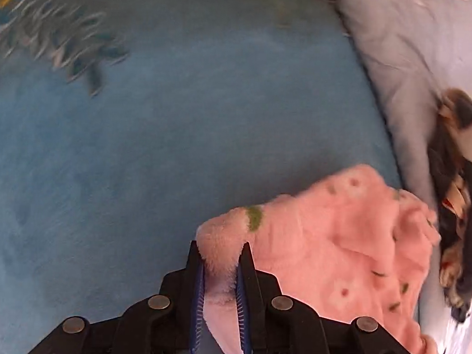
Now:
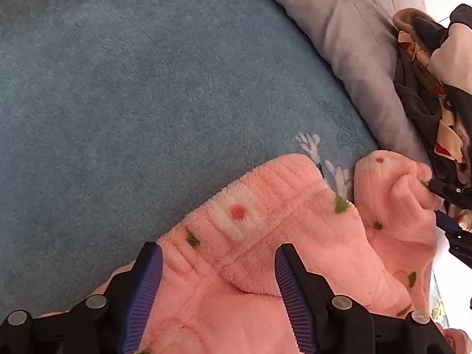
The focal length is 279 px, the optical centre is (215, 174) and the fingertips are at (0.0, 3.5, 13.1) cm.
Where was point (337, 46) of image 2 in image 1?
[396, 110]
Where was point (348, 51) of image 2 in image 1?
[402, 115]
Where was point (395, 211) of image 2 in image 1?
[406, 233]
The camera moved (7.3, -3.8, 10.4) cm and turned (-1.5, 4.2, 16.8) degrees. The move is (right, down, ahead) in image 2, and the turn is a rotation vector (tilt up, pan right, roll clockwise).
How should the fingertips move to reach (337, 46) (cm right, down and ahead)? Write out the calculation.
In image 1: (396, 110)
Lens distortion: too large to triangulate
Estimated depth ≈ 26.8 cm
Right of the camera ≈ 13.8 cm
Down from the camera ≈ -14.4 cm
Offset = (right, down, depth) - fingertips = (13.8, -14.4, 26.8) - (0.0, 3.5, 13.1) = (13.8, -17.9, 13.7) cm
Between the fingers? no
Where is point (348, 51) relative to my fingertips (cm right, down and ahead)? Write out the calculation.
In image 1: (402, 115)
Lens distortion: too large to triangulate
Estimated depth ≈ 26.7 cm
Right of the camera ≈ 15.1 cm
Down from the camera ≈ -14.0 cm
Offset = (right, down, depth) - fingertips = (15.1, -14.0, 26.7) - (0.0, 3.5, 13.1) = (15.1, -17.5, 13.6) cm
Between the fingers? no
